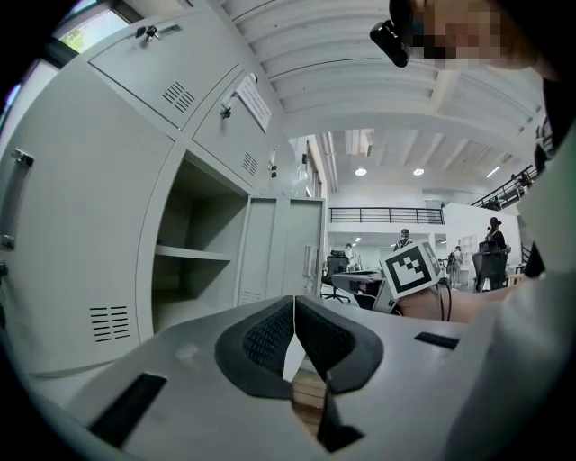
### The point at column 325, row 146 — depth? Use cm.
426.5

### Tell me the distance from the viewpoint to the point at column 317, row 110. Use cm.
125.9

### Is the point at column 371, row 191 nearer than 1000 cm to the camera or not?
yes

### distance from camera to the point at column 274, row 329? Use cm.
7.5

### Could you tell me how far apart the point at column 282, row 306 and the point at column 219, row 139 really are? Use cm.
40.9

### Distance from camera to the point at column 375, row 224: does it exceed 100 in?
yes

